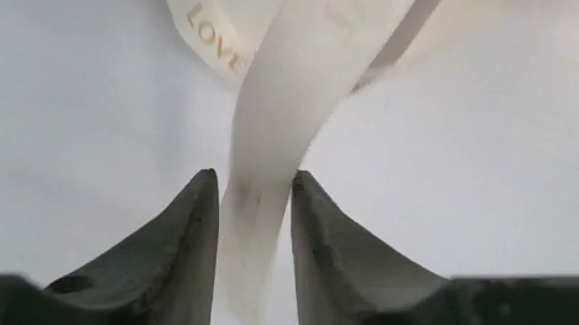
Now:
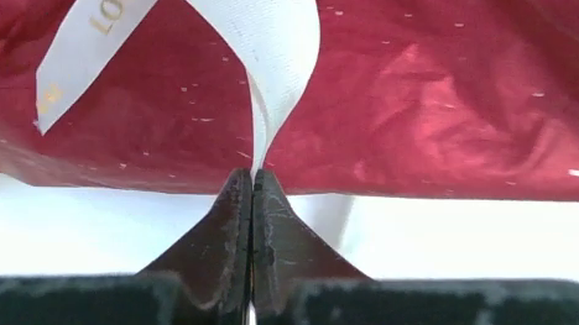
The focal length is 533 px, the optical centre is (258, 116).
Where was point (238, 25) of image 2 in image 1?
out of view
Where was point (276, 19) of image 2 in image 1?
out of view
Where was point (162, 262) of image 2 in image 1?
on the gripper
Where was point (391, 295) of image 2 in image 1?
on the gripper
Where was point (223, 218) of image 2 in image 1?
on the gripper
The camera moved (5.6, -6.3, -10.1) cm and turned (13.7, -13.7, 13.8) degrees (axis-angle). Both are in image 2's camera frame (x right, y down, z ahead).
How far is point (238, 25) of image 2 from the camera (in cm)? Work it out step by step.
In image 1: out of view, so can't triangulate
Depth ~ 14.7 cm
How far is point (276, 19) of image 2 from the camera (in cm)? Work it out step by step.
In image 1: out of view, so can't triangulate
Depth ~ 15.0 cm
